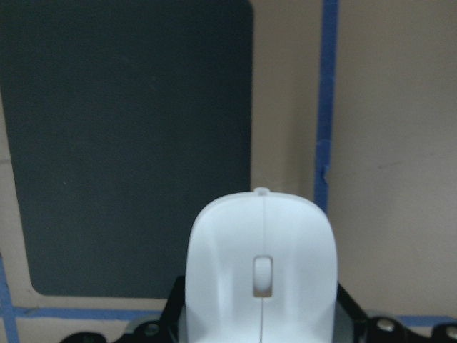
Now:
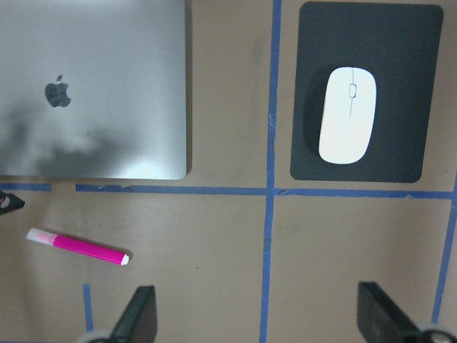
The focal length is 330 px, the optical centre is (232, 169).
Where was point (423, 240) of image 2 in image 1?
out of view
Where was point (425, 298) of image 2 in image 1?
out of view
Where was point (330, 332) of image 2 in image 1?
out of view
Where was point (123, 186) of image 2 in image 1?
out of view
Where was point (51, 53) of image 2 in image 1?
out of view
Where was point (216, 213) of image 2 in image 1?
out of view
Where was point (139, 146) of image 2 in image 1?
out of view
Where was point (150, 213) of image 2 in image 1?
out of view
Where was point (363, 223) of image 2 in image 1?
out of view
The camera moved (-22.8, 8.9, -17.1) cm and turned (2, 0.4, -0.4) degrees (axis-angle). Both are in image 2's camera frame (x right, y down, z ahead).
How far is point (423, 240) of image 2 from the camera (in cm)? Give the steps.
In image 1: out of view, so can't triangulate
Estimated depth ≈ 43.5 cm
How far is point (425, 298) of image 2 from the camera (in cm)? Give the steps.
In image 1: out of view, so can't triangulate
Estimated depth ≈ 45.3 cm
